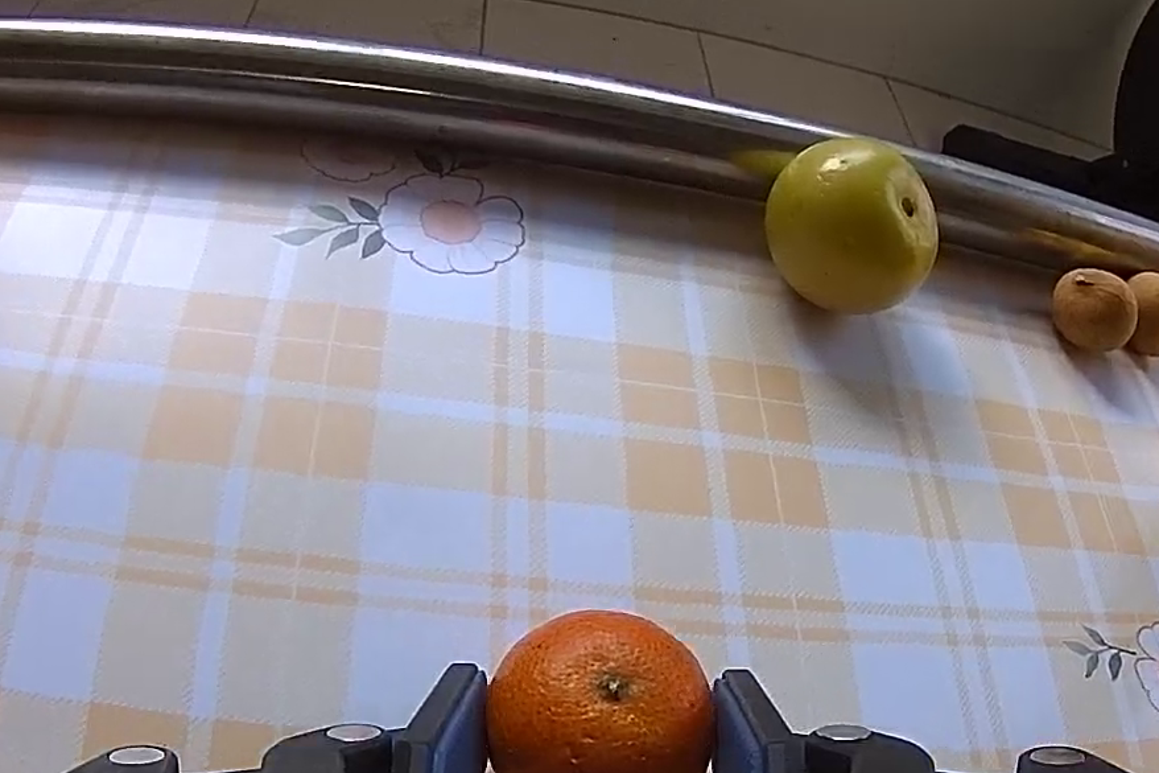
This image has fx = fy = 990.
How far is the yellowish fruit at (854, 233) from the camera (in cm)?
26.3
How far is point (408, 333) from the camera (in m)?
0.228
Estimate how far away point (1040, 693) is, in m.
0.213
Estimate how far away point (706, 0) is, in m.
1.249
